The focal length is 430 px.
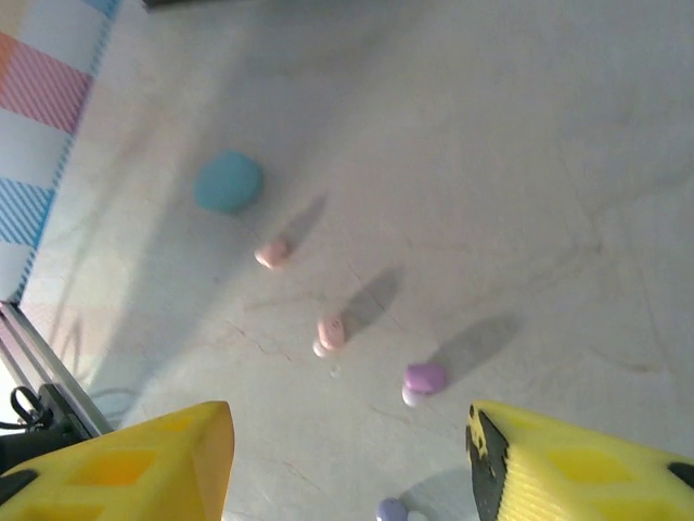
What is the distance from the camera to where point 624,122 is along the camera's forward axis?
0.651 feet

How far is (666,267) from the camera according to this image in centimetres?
18.0

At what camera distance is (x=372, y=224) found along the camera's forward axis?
0.884 ft

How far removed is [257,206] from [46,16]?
47.7 centimetres

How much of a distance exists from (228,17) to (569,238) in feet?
1.21

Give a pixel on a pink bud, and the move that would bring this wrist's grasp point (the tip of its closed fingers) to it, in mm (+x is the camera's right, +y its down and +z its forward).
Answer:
(331, 332), offset (-8, 8, 167)

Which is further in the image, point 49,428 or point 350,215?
point 49,428

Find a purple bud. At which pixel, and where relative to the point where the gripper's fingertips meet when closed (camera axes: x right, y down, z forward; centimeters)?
(423,378), offset (4.1, 2.5, 12.8)

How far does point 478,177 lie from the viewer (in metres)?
0.23

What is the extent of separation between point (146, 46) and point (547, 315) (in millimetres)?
514

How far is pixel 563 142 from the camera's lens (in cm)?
21.2

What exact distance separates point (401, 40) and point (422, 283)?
0.16 metres

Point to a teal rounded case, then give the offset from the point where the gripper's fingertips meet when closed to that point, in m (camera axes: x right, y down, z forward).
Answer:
(228,180), offset (-0.087, -0.096, 0.229)

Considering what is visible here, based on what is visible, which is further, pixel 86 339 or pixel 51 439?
pixel 86 339

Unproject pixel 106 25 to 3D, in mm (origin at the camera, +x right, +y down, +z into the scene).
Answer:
(-338, -340, 606)

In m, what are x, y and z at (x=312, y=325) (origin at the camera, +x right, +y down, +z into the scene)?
(-0.019, 0.042, 0.283)

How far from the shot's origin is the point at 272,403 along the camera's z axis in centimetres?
29.2

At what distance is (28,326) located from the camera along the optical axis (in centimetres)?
55.2

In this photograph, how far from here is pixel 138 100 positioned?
1.571ft

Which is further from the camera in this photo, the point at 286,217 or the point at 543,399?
the point at 286,217
